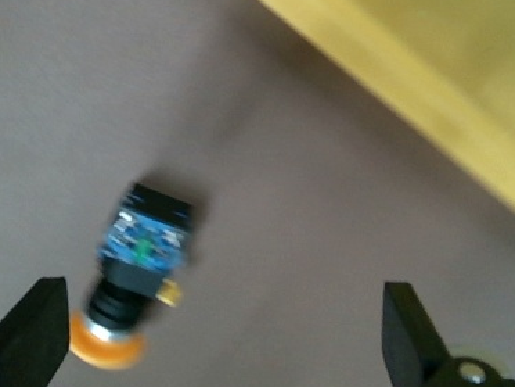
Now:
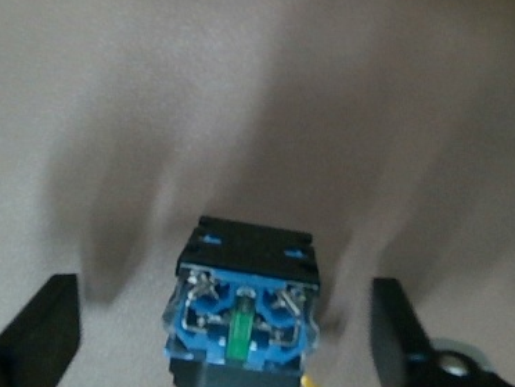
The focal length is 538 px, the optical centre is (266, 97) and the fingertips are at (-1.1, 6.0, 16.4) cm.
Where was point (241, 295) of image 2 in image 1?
[147, 230]
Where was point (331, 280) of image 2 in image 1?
[199, 234]
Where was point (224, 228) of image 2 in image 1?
[146, 192]
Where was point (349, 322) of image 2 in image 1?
[206, 260]
